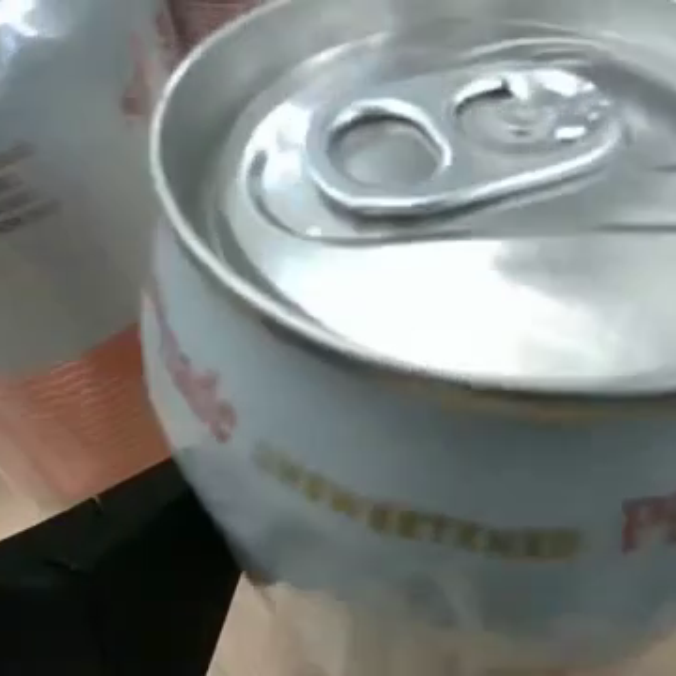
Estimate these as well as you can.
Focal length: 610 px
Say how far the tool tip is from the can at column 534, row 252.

Around 4.4 cm to the can at column 534, row 252.

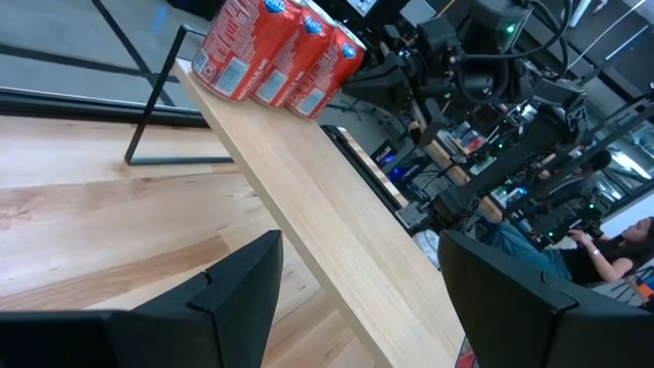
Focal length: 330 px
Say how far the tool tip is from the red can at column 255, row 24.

Around 25.0 cm to the red can at column 255, row 24.

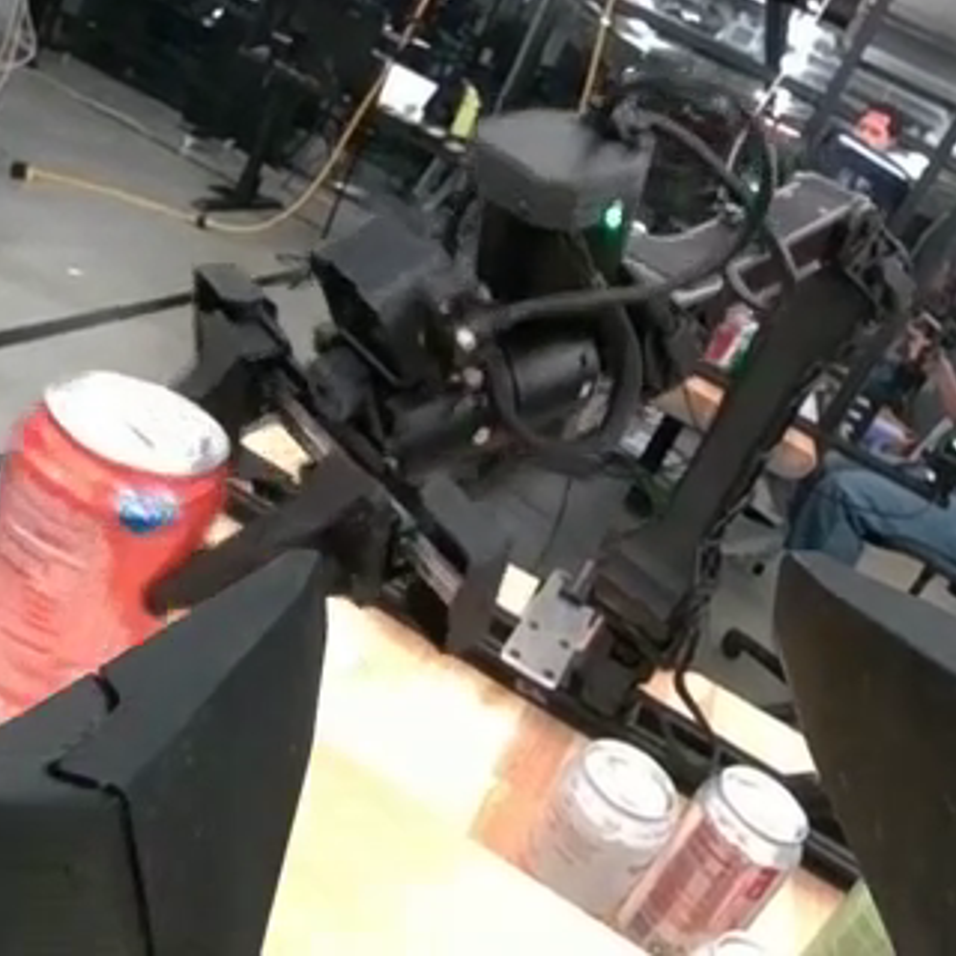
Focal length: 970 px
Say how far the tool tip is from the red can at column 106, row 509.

Around 20.1 cm to the red can at column 106, row 509.

